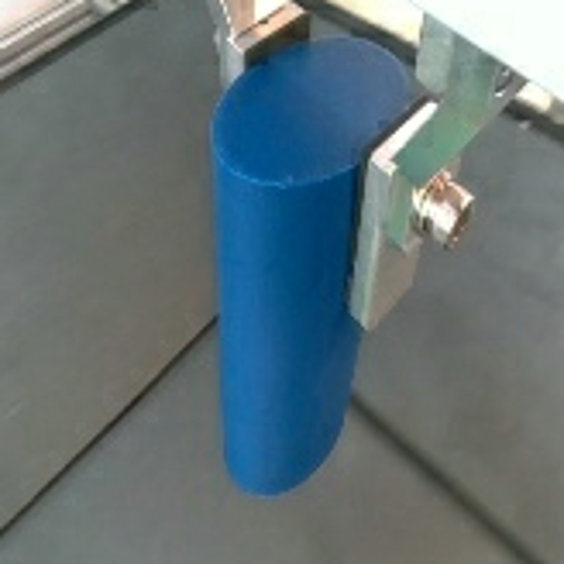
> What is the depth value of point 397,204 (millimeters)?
Close to 112 mm.
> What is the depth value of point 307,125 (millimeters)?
Close to 122 mm.
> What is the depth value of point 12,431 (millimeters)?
Close to 411 mm.
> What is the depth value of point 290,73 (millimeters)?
Close to 133 mm.
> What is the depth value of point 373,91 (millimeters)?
Close to 131 mm.
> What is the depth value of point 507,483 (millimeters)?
Close to 379 mm.
